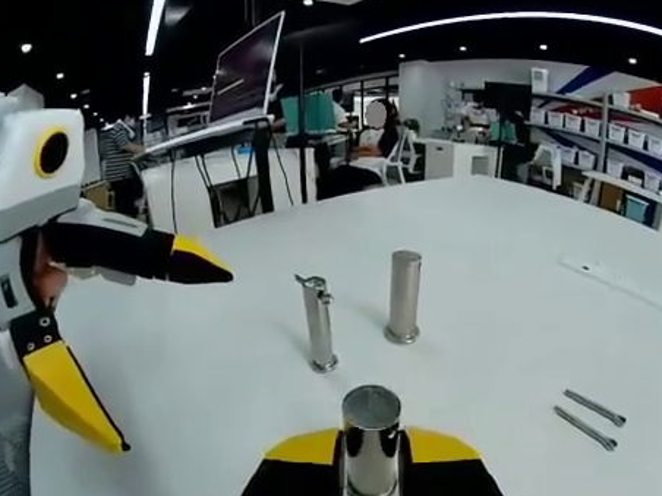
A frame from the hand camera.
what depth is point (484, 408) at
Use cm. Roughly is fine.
15
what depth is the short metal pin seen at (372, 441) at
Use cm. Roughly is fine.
9
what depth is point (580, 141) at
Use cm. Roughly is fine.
356
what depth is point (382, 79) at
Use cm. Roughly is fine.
550
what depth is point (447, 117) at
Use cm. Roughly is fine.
506
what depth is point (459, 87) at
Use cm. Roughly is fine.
492
